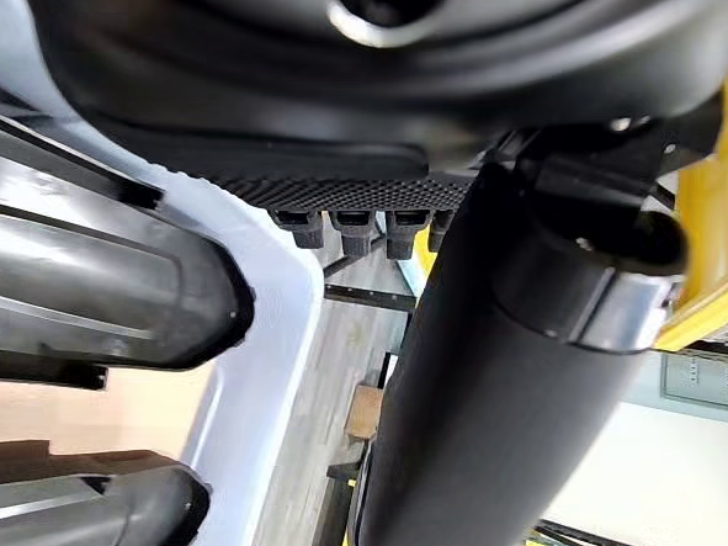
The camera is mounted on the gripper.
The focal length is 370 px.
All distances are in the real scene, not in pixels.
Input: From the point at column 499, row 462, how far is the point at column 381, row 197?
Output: Roughly 64 mm.
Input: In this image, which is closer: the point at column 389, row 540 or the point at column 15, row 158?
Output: The point at column 389, row 540.
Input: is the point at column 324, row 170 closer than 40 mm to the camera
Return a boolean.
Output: False
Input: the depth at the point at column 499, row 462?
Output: Roughly 72 mm.
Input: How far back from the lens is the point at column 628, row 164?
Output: Roughly 51 mm.
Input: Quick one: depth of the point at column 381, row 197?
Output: Roughly 92 mm.
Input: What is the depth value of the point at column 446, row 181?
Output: Roughly 83 mm.
